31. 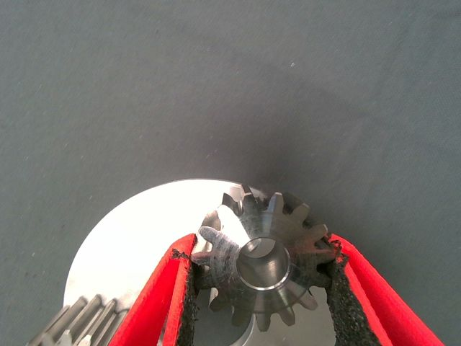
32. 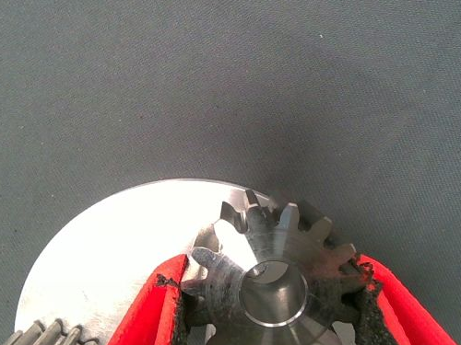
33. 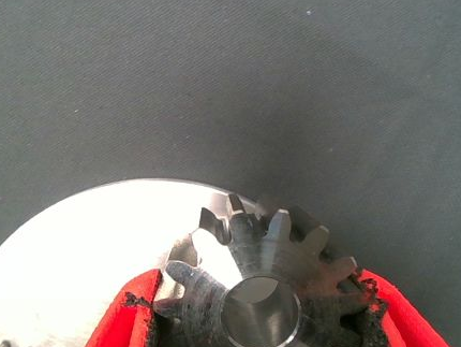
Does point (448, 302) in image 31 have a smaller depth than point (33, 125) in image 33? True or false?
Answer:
false
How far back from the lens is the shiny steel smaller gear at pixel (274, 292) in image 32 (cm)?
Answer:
8.1 centimeters
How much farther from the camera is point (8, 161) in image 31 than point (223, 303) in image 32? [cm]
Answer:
4.9 centimeters
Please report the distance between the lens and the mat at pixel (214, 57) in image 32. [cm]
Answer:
13.0 centimeters
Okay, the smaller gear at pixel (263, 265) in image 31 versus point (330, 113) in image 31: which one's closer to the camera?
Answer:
the smaller gear at pixel (263, 265) in image 31
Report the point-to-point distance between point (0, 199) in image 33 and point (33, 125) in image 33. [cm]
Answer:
2.7 centimeters
